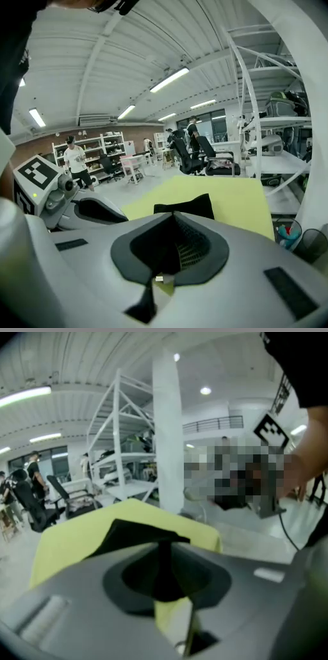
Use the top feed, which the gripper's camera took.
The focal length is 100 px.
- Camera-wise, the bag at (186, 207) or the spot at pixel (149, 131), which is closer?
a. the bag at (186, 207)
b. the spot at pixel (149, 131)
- a
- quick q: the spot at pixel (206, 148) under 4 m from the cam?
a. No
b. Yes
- b
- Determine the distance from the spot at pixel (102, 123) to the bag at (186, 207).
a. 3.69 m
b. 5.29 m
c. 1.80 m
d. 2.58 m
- b
